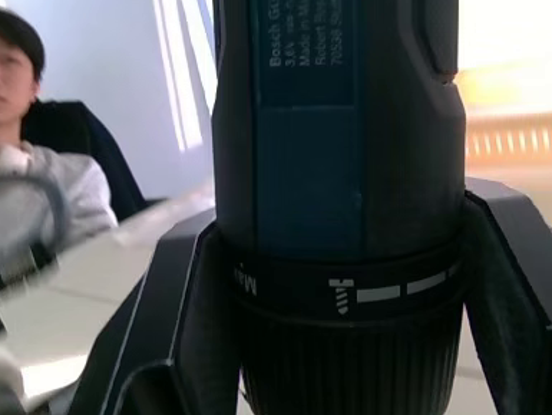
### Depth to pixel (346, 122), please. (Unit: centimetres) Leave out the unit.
6.9

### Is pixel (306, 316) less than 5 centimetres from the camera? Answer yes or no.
no

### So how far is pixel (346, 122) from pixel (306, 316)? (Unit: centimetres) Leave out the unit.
2.7

